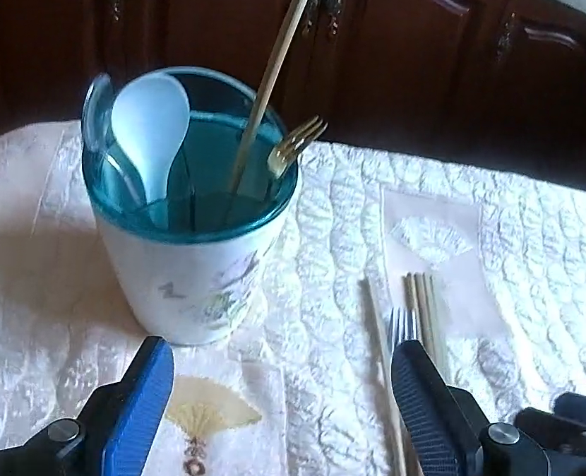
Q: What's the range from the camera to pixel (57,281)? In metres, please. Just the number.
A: 0.280
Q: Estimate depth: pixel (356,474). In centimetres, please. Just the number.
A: 22.4
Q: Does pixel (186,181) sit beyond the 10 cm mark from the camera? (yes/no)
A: yes
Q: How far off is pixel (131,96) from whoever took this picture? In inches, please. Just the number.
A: 9.2
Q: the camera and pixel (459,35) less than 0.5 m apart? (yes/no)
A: no
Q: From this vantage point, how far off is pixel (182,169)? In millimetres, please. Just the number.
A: 270
